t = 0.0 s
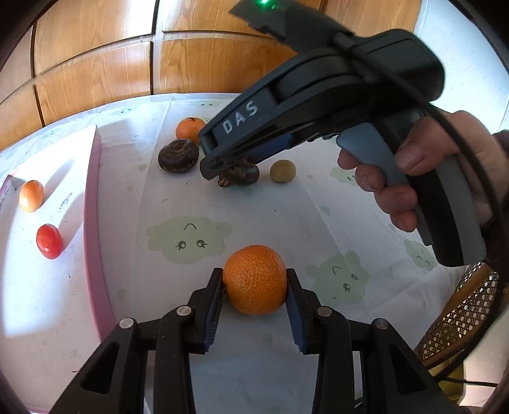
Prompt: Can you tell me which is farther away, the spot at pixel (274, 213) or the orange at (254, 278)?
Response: The spot at pixel (274, 213).

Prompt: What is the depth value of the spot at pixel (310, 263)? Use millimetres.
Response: 148mm.

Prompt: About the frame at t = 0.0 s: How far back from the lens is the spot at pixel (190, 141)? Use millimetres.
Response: 186mm.

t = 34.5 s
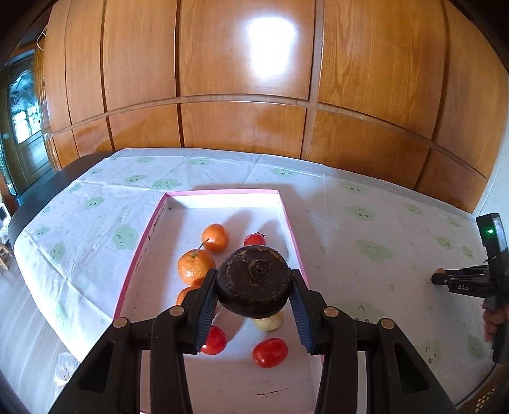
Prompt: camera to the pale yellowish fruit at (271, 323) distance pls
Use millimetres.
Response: 157mm.

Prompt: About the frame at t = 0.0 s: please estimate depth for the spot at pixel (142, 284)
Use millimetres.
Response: 110mm.

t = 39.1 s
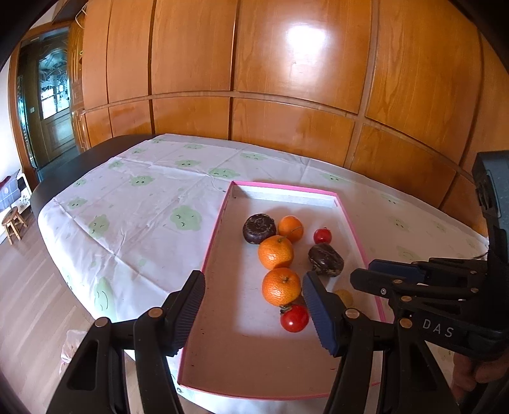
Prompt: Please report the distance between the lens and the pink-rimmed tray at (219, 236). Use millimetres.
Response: 249mm.

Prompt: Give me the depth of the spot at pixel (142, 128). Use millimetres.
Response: 701mm.

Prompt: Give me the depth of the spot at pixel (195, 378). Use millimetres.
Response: 124mm.

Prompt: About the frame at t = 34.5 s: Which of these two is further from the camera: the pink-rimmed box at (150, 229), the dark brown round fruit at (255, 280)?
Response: The pink-rimmed box.

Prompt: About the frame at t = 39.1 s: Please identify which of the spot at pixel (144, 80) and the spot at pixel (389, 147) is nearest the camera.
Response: The spot at pixel (389, 147).

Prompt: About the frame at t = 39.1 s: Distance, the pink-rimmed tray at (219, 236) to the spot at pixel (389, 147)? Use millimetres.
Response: 516mm.

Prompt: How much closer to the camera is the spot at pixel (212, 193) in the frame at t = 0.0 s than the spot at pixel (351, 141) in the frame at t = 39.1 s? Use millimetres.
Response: 291mm.

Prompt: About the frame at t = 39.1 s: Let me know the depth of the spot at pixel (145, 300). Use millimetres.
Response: 179mm.

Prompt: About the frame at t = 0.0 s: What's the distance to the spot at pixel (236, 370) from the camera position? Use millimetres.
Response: 89mm.

